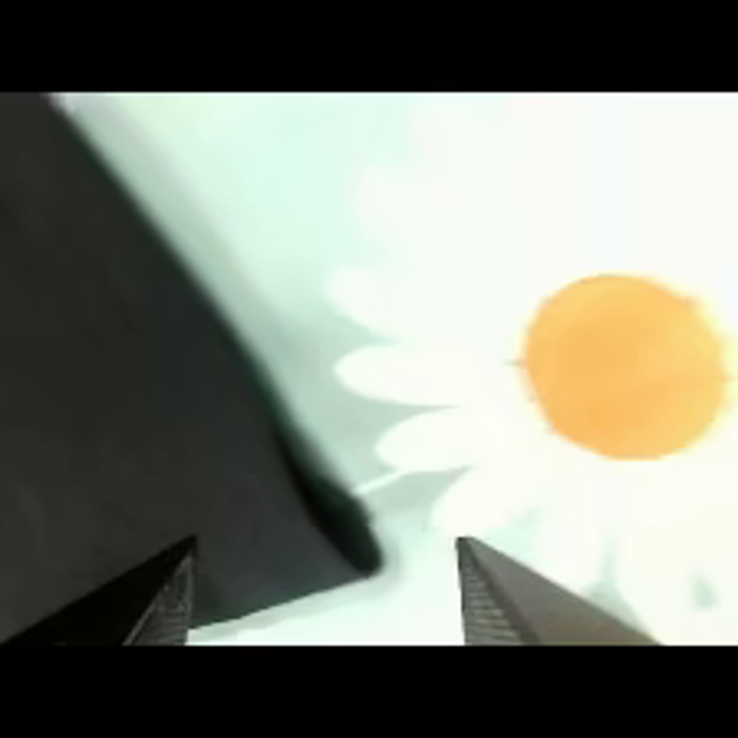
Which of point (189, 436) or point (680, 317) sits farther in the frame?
point (189, 436)

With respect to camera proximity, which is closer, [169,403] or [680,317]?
[680,317]

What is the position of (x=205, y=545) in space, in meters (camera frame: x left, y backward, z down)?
(0.038, -0.253, 0.045)

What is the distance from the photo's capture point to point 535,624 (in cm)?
14.4

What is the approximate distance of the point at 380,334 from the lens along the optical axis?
0.184 metres

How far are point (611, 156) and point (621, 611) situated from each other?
0.363 feet

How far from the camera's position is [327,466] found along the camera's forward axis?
8.34 inches

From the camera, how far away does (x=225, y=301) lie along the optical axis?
0.202 meters

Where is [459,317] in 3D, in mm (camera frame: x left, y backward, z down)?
(-32, -172, -21)

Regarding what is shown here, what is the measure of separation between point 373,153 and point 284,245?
33mm

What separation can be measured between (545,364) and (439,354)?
25 millimetres

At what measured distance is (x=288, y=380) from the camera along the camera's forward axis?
20.4 cm

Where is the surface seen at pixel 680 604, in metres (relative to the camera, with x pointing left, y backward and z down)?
(-0.086, -0.181, 0.047)

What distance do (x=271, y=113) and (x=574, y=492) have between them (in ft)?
0.370

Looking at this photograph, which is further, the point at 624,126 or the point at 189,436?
the point at 189,436

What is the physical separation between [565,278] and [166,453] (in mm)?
137

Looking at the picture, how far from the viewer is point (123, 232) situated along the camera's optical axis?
208mm

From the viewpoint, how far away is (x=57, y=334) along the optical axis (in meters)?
0.239

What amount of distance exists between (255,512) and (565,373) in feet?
0.356

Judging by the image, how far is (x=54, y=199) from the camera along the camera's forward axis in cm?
21.3

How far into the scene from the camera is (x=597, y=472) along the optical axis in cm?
17.4
